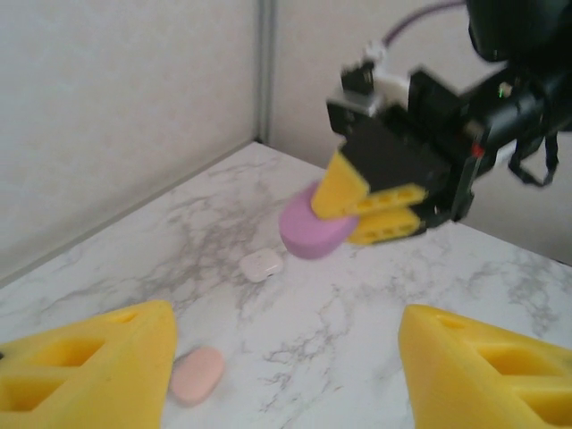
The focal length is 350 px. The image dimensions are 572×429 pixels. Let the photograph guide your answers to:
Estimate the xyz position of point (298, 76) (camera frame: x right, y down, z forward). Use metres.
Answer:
(0.034, -0.298, 0.755)

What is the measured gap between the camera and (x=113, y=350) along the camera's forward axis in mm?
66

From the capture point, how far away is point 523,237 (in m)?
0.651

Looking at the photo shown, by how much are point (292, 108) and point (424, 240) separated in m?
0.422

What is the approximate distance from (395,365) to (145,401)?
0.390 m

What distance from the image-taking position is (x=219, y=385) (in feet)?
1.225

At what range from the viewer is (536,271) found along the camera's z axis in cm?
54.4

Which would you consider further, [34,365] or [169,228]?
[169,228]

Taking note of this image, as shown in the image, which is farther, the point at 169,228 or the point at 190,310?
the point at 169,228

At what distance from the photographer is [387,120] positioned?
22.4 cm

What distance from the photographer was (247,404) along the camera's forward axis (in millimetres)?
360

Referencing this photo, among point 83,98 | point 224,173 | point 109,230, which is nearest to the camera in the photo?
point 83,98

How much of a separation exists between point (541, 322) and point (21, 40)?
0.727m

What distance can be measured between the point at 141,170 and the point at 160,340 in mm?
586

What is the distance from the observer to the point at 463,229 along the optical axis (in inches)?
24.23

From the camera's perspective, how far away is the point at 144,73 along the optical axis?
536 millimetres

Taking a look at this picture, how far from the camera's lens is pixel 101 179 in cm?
55.1

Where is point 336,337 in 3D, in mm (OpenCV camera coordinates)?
(65, 151, 430)

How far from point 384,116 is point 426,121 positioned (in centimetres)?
2.8

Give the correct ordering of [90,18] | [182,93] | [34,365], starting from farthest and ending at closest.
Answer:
1. [182,93]
2. [90,18]
3. [34,365]

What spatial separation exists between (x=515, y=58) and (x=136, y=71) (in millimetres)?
489

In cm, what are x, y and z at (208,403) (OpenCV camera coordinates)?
(-7.7, 19.5, 35.9)

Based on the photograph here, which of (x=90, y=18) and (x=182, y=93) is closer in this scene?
(x=90, y=18)
